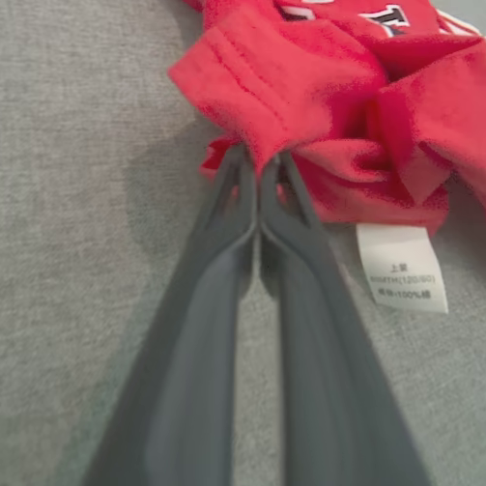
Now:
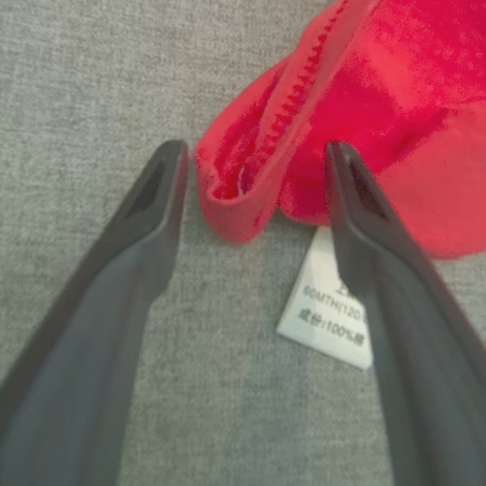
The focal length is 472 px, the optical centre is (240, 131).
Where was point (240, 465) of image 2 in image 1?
out of view
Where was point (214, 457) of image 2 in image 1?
out of view
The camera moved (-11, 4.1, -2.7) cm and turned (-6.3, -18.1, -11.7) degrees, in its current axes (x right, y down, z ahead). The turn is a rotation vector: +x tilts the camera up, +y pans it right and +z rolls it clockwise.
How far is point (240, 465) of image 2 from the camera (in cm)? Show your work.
In image 1: out of view, so can't triangulate
Estimated depth: about 9.8 cm
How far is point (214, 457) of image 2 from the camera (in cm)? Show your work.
In image 1: out of view, so can't triangulate
Estimated depth: about 9.7 cm
